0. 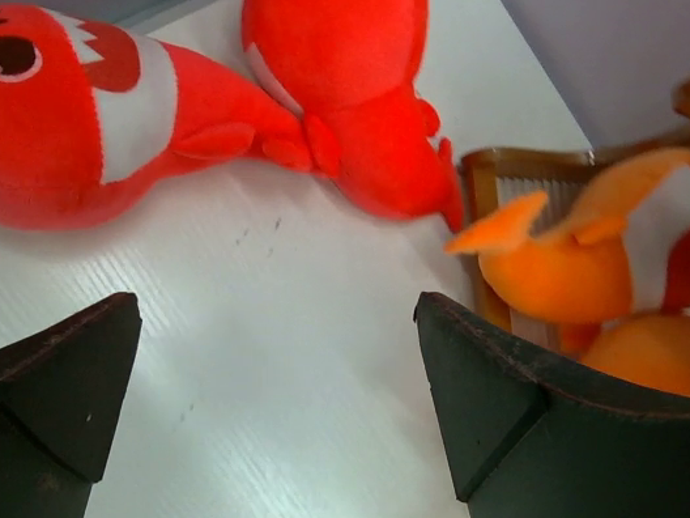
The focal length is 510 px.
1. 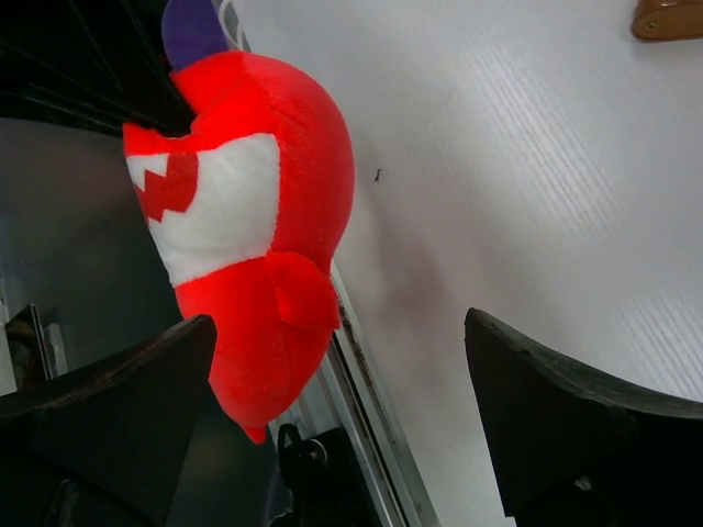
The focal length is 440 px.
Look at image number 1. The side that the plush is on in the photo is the left.
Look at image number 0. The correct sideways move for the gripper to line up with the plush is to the left.
